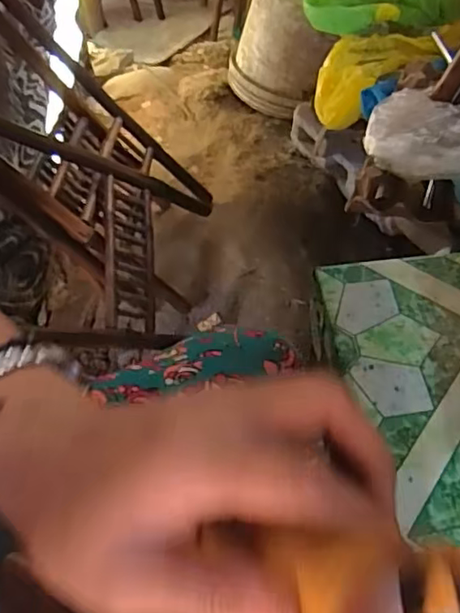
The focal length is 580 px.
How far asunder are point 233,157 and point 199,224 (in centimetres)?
23.8

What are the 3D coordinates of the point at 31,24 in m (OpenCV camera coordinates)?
(-0.296, -0.427, 0.860)

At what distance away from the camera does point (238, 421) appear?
20.9cm

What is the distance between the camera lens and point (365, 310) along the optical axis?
430 millimetres

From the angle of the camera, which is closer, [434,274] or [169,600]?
[169,600]

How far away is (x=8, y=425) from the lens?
0.820 ft

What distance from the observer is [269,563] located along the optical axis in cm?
18.3

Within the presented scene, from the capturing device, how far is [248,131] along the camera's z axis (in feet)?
4.445

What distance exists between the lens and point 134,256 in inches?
35.19

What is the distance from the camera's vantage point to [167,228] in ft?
3.663

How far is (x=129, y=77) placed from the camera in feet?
5.296

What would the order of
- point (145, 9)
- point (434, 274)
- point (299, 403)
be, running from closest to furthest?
point (299, 403)
point (434, 274)
point (145, 9)

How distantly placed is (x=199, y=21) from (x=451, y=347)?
177.7 centimetres

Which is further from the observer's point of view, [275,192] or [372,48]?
[275,192]

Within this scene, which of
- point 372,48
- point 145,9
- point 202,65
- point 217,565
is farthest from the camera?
point 145,9

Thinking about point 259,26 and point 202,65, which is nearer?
point 259,26

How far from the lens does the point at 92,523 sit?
20.9cm

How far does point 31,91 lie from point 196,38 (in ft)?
2.804

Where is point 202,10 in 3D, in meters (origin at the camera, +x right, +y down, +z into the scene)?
(-0.097, -1.043, 1.941)

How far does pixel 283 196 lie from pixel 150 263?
38.8cm

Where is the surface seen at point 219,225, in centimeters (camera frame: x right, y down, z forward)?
(-1.7, -16.6, 114.0)

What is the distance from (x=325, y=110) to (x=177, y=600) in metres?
0.796

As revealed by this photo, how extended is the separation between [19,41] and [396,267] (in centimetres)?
74.3
